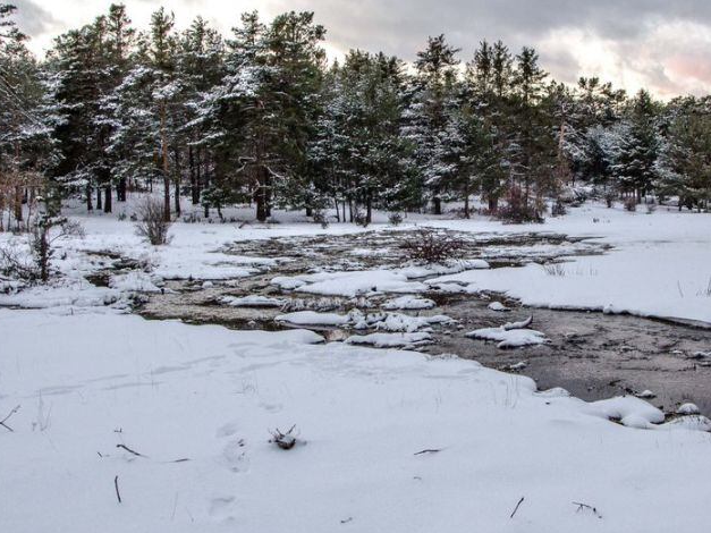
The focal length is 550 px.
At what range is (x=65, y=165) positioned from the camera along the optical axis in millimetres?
41102

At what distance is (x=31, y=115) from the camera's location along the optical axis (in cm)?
3369

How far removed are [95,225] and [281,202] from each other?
9777 millimetres

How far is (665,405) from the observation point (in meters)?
4.48

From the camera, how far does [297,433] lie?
13.1 ft

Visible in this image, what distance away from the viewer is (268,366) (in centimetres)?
590

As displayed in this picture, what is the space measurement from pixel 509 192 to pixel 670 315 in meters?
27.2

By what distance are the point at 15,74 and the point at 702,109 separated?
5636cm

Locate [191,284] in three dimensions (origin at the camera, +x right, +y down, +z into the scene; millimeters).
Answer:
(-3224, 309, 12123)

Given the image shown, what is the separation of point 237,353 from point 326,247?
41.2 ft

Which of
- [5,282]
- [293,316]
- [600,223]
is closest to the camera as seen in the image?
[293,316]

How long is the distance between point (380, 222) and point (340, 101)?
7905 millimetres

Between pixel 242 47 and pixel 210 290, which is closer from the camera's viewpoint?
pixel 210 290

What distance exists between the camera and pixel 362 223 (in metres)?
31.5

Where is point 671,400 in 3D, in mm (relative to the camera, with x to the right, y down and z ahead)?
(2805, 1200, 4577)

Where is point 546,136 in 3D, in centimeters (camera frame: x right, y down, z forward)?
(1455, -990, 3960)

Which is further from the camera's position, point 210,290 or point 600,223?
point 600,223

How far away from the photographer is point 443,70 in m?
50.0

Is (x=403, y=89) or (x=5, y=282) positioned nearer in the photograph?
(x=5, y=282)

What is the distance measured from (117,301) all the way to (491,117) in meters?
34.7

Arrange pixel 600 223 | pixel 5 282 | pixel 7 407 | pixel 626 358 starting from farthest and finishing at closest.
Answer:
1. pixel 600 223
2. pixel 5 282
3. pixel 626 358
4. pixel 7 407

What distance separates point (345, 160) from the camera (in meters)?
33.5

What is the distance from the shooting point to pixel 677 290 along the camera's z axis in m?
8.76
